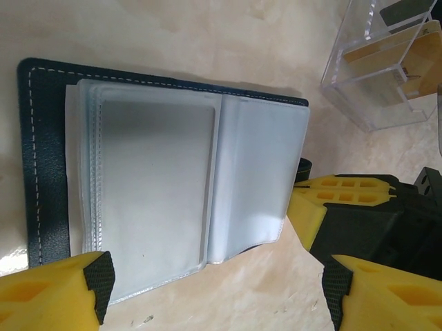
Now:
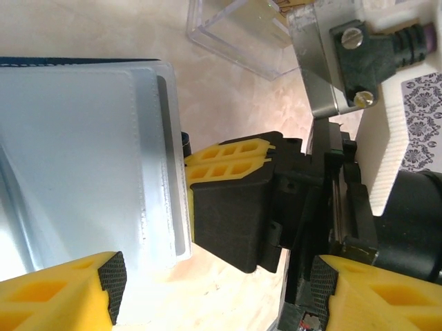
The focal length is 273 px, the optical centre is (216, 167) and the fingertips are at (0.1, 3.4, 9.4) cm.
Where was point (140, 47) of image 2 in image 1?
[290, 92]
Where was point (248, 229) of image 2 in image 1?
[368, 249]
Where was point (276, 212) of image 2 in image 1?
[392, 240]
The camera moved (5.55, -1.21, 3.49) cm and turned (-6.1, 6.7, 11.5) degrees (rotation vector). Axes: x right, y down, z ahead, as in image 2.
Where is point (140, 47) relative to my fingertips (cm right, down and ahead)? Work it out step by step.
Match in image 1: (290, 92)
Lens distortion: small
Corrected for the turn = (290, 92) rotated by (6.1, -6.7, -11.5) degrees = (239, 51)
Shift in x = 239 - 140 = 99 px
Pixels from centre = 239 - 216 = 23 px
Depth = (focal length × move right - pixels from centre × move ahead) / shift = (273 × 5.55 - 23 × 3.49) / 99 = (1515.15 - 80.27) / 99 = 1434.88 / 99 = 14.5 cm
Right of the camera = (x - centre x) × depth / focal length = (140 - 216) × 14.5 / 273 = -4.0 cm
Down from the camera = (y - centre y) × depth / focal length = (47 - 167) × 14.5 / 273 = -6.4 cm
Offset = (right, down, depth) - fingertips = (-4.0, -6.4, 14.5) - (0.1, 3.4, 9.4) = (-4.1, -9.8, 5.1) cm
Between the fingers? no
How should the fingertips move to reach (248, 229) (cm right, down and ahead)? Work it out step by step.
Match in image 1: (368, 249)
Lens distortion: small
Corrected for the turn = (368, 249) rotated by (6.1, -6.7, -11.5) degrees = (336, 188)
Shift in x = 336 - 248 = 88 px
Pixels from centre = 336 - 216 = 120 px
Depth = (focal length × move right - pixels from centre × move ahead) / shift = (273 × 5.55 - 120 × 3.49) / 88 = (1515.15 - 418.8) / 88 = 1096.35 / 88 = 12.5 cm
Right of the camera = (x - centre x) × depth / focal length = (248 - 216) × 12.5 / 273 = 1.5 cm
Down from the camera = (y - centre y) × depth / focal length = (229 - 167) × 12.5 / 273 = 2.8 cm
Offset = (right, down, depth) - fingertips = (1.5, 2.8, 12.5) - (0.1, 3.4, 9.4) = (1.4, -0.6, 3.1) cm
Between the fingers? no
